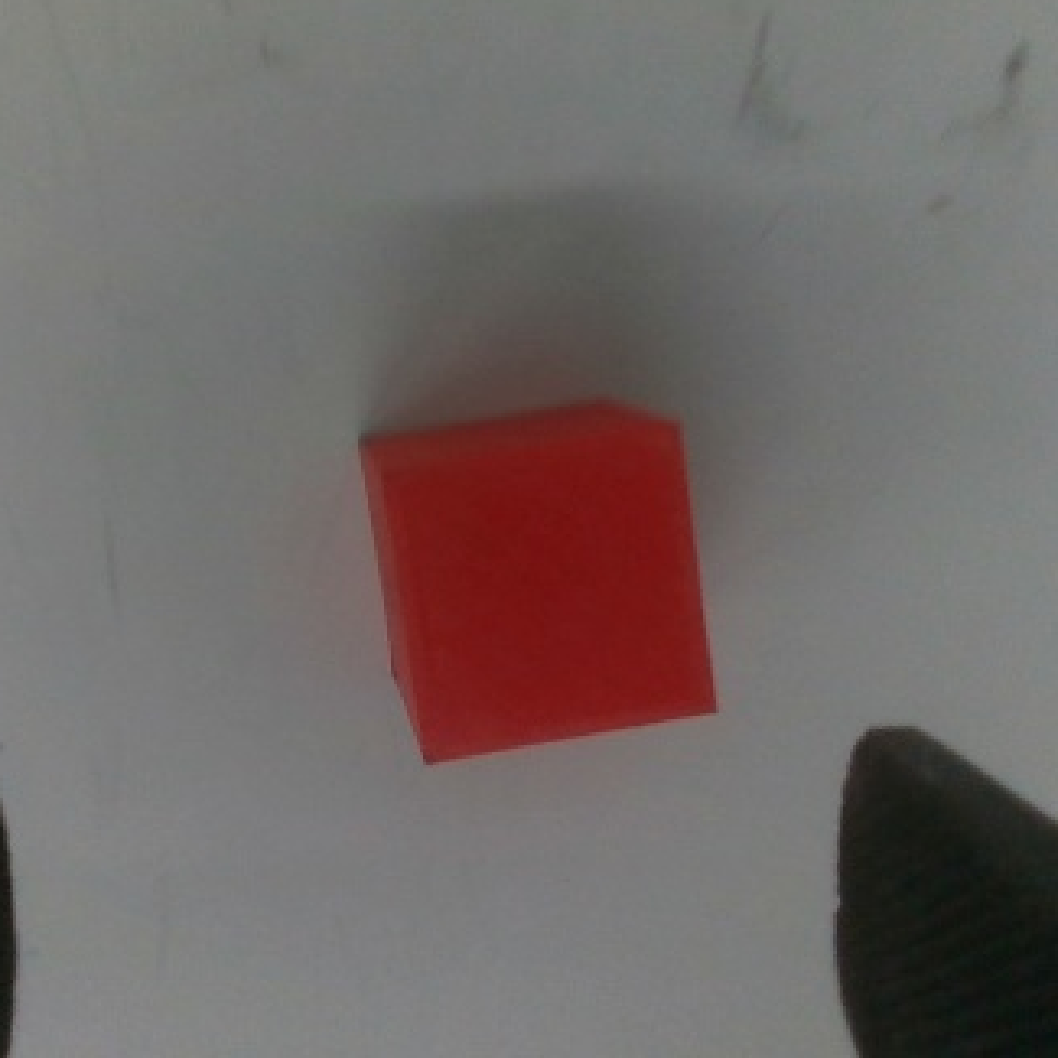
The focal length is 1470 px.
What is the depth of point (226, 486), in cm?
27.3
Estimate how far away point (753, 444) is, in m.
0.281
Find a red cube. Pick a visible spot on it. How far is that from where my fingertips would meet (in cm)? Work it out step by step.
Where the fingertips would meet: pixel (449, 833), depth ≈ 11.9 cm
Red cube: pixel (535, 577), depth ≈ 23.2 cm
Ahead = object depth − fingertip depth = 23.2 − 11.9 = 11.3 cm
Right of the fingertips ≈ 1.7 cm
Down from the fingertips ≈ -1.3 cm
Straight-line distance = √(ahead² + right² + down²) = √(11.3² + 1.7² + (-1.3)²) = 11.5 cm
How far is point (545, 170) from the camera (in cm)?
27.1
